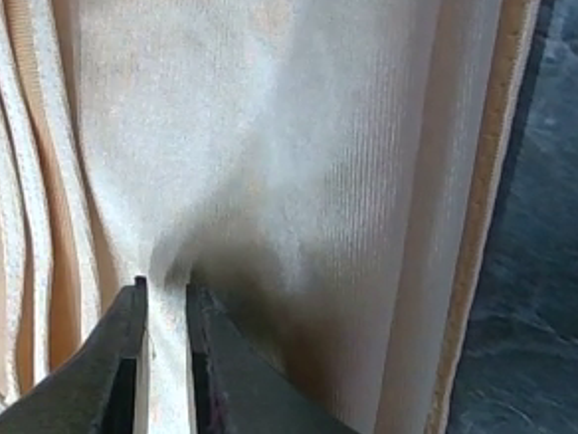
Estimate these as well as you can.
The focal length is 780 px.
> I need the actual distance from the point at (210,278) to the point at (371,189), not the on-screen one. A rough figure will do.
About 4 centimeters
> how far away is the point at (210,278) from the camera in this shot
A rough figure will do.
About 15 centimeters
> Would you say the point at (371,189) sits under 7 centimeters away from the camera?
Nope
